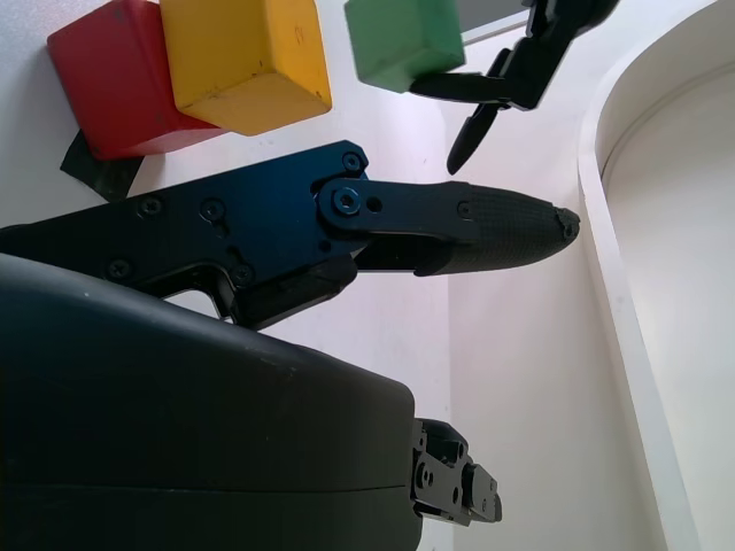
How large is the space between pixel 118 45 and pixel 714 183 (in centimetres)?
63.6

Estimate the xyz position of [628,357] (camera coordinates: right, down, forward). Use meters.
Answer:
(0.193, 0.062, 0.343)

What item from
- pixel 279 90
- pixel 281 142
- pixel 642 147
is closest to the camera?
pixel 279 90

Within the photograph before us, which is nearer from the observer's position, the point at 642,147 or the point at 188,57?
the point at 188,57

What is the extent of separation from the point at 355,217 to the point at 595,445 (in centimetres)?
42.6

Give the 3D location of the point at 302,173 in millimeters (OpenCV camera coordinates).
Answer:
(-14, -20, 88)

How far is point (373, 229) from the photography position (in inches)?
3.44

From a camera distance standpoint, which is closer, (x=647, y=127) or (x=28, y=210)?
(x=28, y=210)

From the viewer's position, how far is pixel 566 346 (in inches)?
18.44

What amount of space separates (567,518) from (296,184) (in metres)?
0.440

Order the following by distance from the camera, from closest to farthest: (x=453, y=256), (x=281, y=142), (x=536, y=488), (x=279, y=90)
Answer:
(x=453, y=256), (x=279, y=90), (x=281, y=142), (x=536, y=488)

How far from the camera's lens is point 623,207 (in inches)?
23.10

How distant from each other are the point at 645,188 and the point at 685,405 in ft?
0.906

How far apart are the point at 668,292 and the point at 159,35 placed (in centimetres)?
56.2

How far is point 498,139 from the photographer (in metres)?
0.698

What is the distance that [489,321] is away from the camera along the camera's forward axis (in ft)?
1.718

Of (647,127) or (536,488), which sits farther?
(647,127)

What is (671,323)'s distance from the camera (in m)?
0.505

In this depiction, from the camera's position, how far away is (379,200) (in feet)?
0.293

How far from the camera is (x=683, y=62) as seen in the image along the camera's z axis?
56.4 centimetres

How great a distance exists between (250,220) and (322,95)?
0.098 meters

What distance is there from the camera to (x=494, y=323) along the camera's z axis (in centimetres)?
52.0

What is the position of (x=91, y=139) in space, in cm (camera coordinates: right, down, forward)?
(-10.9, -5.2, 17.1)
